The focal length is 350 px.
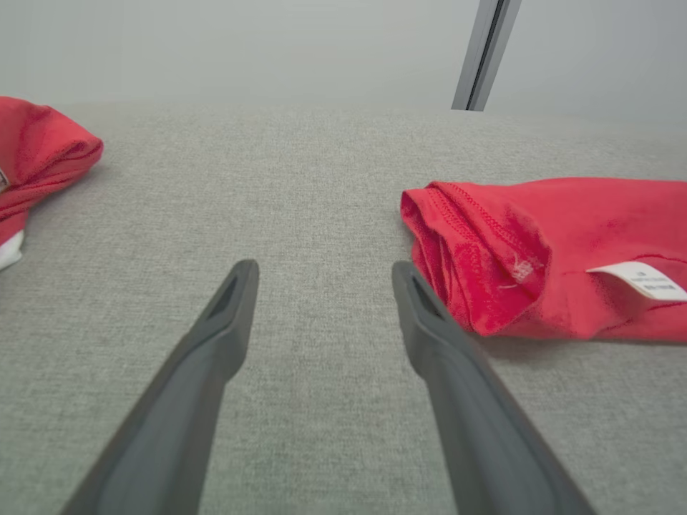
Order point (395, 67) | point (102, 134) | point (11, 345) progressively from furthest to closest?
point (395, 67) → point (102, 134) → point (11, 345)

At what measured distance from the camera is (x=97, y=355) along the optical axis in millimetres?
141

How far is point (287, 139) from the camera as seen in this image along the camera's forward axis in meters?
0.29

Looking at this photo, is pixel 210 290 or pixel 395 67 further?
pixel 395 67

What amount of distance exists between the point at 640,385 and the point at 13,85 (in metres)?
1.02

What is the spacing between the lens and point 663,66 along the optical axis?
605 mm

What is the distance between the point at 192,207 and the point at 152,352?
98 mm

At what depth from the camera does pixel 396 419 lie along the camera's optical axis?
5.20 inches

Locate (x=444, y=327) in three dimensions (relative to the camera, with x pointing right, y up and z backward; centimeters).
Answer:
(2.3, -1.6, -8.1)

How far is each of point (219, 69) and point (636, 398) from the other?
72.5 cm

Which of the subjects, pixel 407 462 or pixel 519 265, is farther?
pixel 519 265

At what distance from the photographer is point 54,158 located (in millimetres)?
200

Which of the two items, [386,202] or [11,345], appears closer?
[11,345]

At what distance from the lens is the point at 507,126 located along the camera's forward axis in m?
0.34

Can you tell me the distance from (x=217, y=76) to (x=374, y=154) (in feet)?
1.72

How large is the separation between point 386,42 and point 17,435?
0.68m

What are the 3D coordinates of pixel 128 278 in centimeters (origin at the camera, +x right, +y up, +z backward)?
(-10.5, -1.0, -16.9)

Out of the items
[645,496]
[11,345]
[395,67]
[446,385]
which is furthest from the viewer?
[395,67]

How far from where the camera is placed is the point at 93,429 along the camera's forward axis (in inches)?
4.82

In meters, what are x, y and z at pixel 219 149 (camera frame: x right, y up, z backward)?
(-0.096, 0.084, -0.269)

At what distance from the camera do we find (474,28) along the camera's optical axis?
58.7 cm

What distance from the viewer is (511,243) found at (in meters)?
0.16

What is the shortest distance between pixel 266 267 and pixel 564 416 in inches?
5.64
